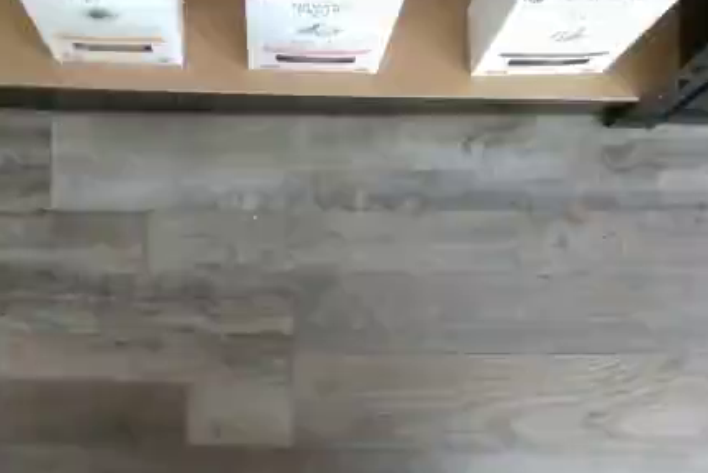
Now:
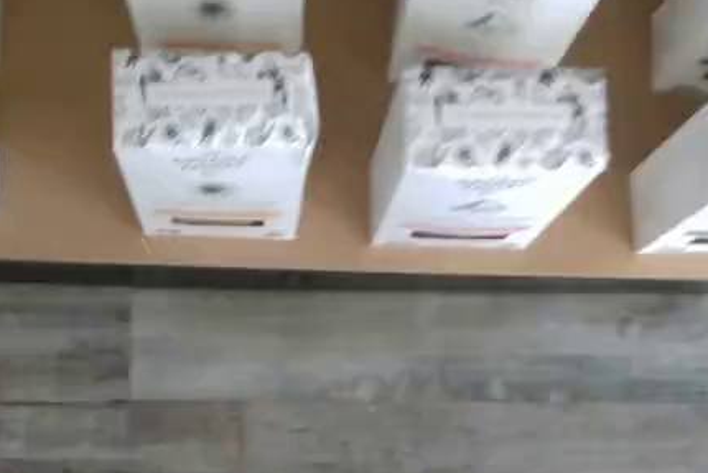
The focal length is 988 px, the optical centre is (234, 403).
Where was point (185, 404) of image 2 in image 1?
[97, 213]
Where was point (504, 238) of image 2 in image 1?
[353, 61]
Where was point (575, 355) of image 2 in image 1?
[426, 170]
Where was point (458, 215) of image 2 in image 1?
[306, 38]
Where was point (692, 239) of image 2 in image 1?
[508, 61]
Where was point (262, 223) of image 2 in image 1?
[151, 48]
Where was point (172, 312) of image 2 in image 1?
[85, 133]
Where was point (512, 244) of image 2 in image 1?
[365, 68]
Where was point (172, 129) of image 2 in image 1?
out of view
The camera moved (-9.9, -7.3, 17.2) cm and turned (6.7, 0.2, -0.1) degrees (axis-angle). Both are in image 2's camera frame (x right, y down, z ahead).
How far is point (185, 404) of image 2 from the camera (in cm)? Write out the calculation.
Same point in image 1: (97, 213)
Lens distortion: small
With the camera's turn undone = (97, 213) rotated by (-6.7, -0.2, 0.1) degrees = (96, 330)
Disparity in x = 96 − 185 = -89 px
Pixels from centre = 96 − 234 = -138 px
Depth = (focal length × move right − pixels from centre × move ahead) / disparity = (988 × (-9.9) − (-138) × 17.2) / (-89) = (-9781.2 − (-2373.6)) / (-89) = -7407.6 / (-89) = 83.2 cm
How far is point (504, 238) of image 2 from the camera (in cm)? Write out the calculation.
Same point in image 1: (353, 61)
Lens distortion: small
With the camera's turn undone = (353, 61) rotated by (-6.7, -0.2, 0.1) degrees = (346, 186)
Disparity in x = 346 − 504 = -158 px
Pixels from centre = 346 − 234 = 112 px
Depth = (focal length × move right − pixels from centre × move ahead) / disparity = (988 × (-9.9) − 112 × 17.2) / (-158) = (-9781.2 − 1926.4) / (-158) = -11707.6 / (-158) = 74.1 cm
